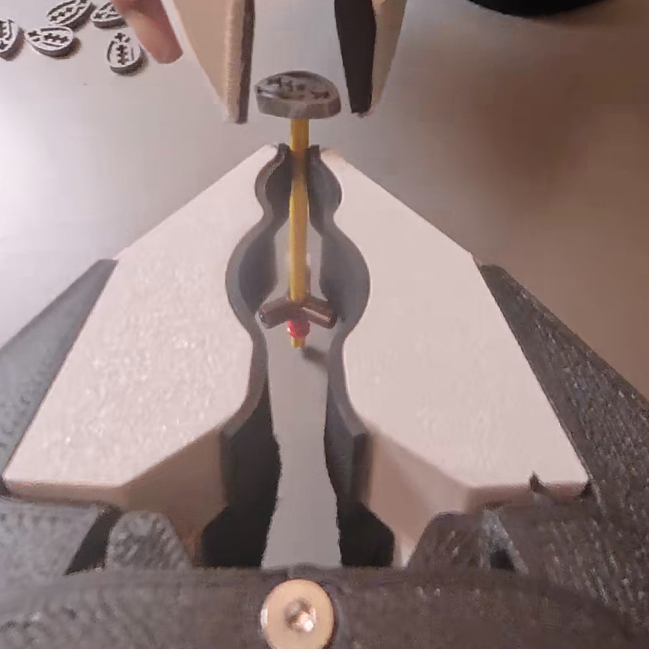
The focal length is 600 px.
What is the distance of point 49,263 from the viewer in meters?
0.21

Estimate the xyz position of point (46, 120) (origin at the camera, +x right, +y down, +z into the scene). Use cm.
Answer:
(-11.6, -8.6, 23.4)

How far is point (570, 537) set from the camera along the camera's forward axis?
6.6cm

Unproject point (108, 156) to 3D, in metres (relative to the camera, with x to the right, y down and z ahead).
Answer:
(-0.086, -0.068, 0.226)

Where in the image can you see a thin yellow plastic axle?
(299, 220)

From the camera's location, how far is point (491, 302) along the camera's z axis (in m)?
0.09

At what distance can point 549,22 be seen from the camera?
24.7cm

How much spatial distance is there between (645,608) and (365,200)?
7.0 centimetres

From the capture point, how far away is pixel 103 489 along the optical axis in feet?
0.22

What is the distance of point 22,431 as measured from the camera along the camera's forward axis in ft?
0.24

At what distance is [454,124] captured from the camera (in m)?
0.23

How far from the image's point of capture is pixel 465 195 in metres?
0.22
